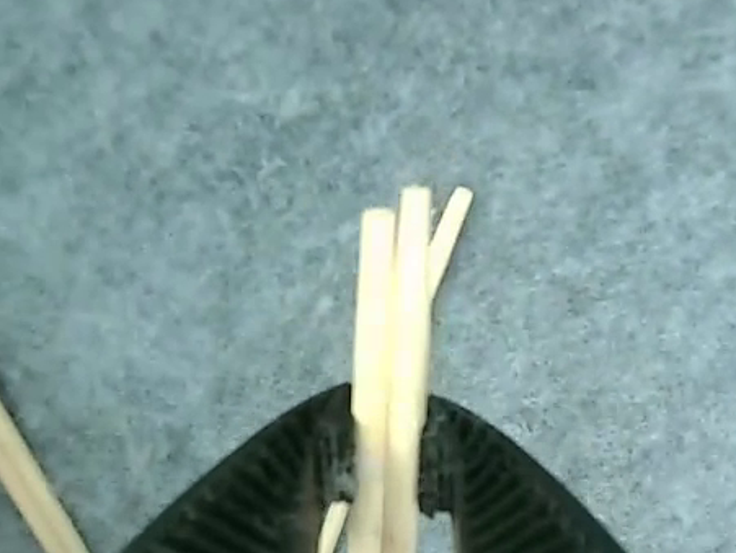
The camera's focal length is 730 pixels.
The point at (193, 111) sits 15.9 cm from the camera.
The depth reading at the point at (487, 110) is 15.5 cm.
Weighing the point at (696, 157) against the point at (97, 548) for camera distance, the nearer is the point at (696, 157).
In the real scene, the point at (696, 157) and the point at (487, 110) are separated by 4.8 cm, point to point.
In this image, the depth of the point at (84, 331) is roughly 18.9 cm.
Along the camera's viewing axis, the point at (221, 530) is 9.3 cm out.
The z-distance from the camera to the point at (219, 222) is 17.1 cm.
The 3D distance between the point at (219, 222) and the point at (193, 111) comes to 2.6 cm.
